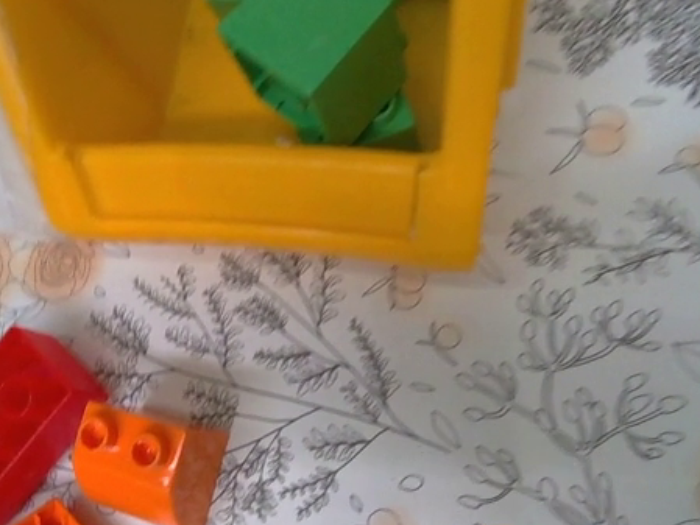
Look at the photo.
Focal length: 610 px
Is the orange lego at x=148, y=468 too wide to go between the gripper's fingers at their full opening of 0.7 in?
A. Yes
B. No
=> A
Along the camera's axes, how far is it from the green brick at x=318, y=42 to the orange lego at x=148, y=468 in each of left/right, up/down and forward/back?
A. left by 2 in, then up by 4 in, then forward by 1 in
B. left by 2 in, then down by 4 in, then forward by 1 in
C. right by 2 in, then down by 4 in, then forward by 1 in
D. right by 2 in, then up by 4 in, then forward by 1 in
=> B
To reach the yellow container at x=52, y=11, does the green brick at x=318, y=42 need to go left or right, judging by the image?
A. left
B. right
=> A
